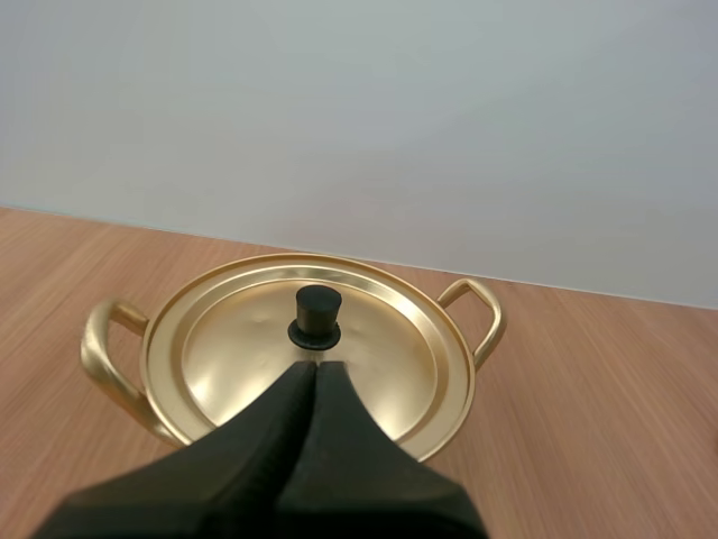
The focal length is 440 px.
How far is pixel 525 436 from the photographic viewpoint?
11.22 inches

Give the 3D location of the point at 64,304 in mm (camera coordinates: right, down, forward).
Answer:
(-220, 27, 314)

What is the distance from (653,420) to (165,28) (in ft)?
1.53

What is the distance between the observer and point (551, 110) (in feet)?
1.20

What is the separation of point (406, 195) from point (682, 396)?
0.28 metres

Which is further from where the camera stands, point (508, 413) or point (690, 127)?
point (690, 127)

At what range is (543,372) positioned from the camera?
1.127ft

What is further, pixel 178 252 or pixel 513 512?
pixel 178 252

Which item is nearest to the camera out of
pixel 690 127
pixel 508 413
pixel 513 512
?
pixel 513 512

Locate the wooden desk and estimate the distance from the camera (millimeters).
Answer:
[606, 427], 304 millimeters

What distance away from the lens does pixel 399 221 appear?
420 mm

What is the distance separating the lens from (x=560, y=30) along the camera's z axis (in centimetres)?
33.2

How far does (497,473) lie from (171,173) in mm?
354

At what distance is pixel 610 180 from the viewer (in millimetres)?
400

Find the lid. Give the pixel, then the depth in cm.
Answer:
(387, 359), 23.0 cm

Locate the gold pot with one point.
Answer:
[493,321]

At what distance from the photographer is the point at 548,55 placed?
342 millimetres

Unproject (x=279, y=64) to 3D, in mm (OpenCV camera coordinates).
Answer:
(-69, -160, 342)

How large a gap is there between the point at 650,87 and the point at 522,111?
105 mm

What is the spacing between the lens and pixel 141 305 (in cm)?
32.7
